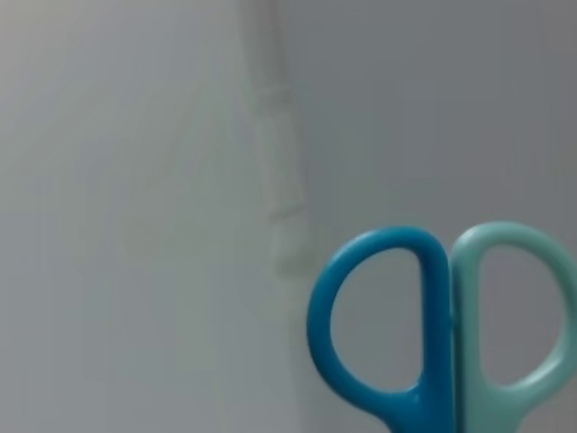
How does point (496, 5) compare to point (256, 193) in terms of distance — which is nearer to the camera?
point (496, 5)

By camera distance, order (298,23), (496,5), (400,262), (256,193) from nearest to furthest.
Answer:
(496,5) < (400,262) < (298,23) < (256,193)

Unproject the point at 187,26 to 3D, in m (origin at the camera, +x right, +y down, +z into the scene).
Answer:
(-0.103, -0.193, 0.926)

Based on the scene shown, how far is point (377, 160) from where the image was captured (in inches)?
27.71

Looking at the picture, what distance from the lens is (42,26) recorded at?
0.861m

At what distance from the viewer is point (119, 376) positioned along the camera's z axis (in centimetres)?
86.1

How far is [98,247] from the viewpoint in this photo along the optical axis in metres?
0.864

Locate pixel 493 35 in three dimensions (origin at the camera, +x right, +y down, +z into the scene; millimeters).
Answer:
(126, -112, 582)

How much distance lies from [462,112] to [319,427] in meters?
0.349

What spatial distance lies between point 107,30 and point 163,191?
0.165 meters

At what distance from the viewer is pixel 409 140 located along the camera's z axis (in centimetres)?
66.7

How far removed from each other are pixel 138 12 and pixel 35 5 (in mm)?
102

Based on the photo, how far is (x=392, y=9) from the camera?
0.666 meters

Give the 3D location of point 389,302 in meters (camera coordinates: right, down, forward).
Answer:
(0.079, 0.067, 0.713)

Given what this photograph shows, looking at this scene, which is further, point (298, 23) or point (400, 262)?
point (298, 23)

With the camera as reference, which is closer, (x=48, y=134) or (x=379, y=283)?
(x=379, y=283)

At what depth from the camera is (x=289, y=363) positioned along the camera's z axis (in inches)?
34.15

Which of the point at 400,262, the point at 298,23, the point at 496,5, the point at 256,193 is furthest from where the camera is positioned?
the point at 256,193

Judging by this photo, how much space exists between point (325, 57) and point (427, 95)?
13.4cm

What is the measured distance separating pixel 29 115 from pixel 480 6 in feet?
1.463

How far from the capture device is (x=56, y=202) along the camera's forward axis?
85.1cm

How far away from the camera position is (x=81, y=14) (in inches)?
34.60
